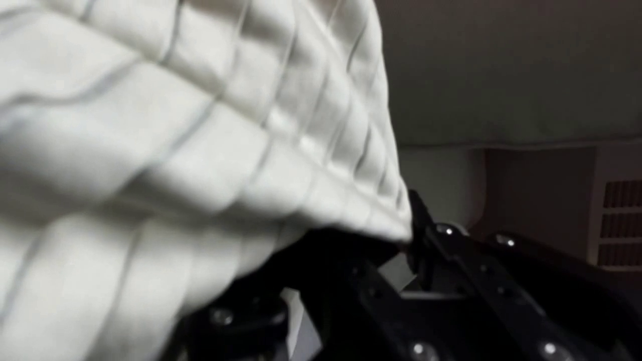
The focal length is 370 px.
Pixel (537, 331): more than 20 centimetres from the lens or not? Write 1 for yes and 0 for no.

0

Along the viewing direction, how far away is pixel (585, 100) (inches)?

14.6 inches

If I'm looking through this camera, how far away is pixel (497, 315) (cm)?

8.0 centimetres

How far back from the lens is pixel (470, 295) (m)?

0.094 metres

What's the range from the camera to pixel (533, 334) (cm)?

7.3 centimetres

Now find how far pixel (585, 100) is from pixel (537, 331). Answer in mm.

388 millimetres

